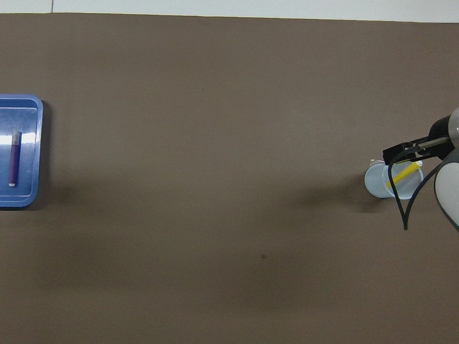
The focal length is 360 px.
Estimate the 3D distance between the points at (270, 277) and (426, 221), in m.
0.400
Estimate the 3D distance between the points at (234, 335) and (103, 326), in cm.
29.9
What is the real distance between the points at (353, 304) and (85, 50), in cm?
90.2
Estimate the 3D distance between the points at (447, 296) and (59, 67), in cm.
108.6
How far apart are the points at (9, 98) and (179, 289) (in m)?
0.606
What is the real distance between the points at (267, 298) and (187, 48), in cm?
64.7
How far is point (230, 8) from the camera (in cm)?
93.9
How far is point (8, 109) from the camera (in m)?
0.887
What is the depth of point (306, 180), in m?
0.880
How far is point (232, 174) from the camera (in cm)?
88.2
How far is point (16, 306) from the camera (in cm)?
81.8
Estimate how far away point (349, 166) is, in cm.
88.7
